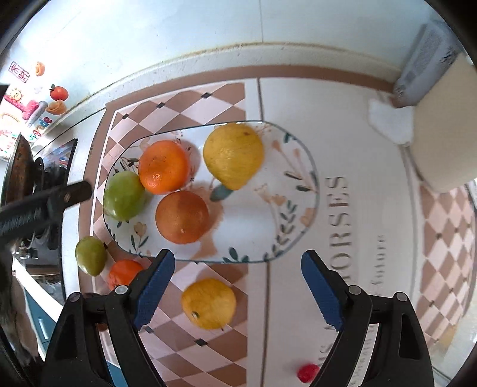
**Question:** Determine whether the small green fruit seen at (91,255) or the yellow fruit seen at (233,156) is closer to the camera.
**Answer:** the yellow fruit

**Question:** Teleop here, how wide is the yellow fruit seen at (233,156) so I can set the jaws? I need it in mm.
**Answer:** 57 millimeters

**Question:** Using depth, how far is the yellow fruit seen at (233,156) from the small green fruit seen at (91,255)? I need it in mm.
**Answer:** 235 millimeters

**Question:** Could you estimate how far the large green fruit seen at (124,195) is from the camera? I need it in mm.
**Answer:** 182 millimeters

